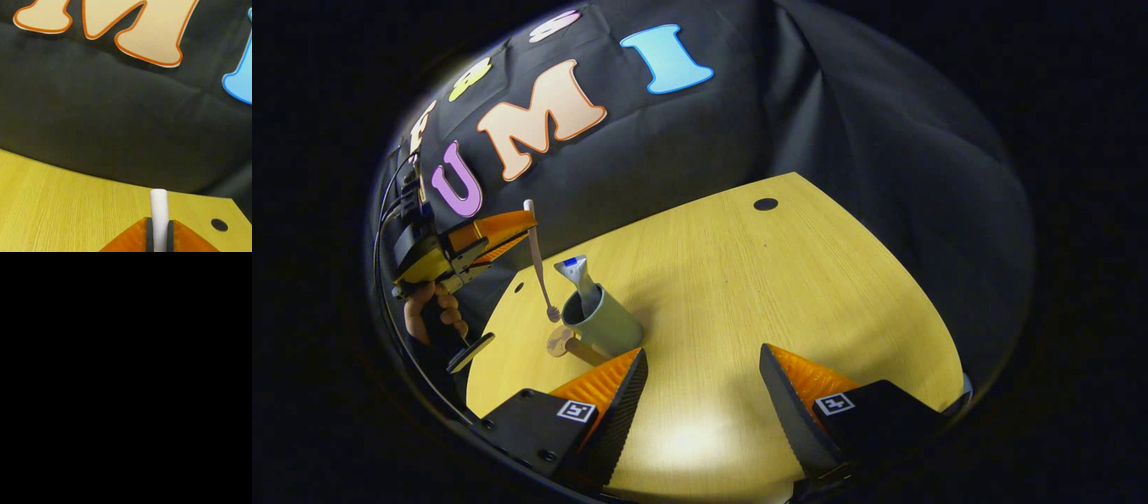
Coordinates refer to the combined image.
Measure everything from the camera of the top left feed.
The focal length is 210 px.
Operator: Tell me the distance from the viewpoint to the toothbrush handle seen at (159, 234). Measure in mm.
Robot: 117 millimeters
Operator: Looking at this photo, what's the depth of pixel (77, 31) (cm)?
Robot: 39 centimeters
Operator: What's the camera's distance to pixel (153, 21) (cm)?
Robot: 39 centimeters
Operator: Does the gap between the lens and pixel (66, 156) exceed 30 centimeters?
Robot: yes
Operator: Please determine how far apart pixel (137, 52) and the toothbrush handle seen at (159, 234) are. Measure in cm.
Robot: 40 centimeters
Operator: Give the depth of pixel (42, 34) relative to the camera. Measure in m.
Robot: 0.38 meters
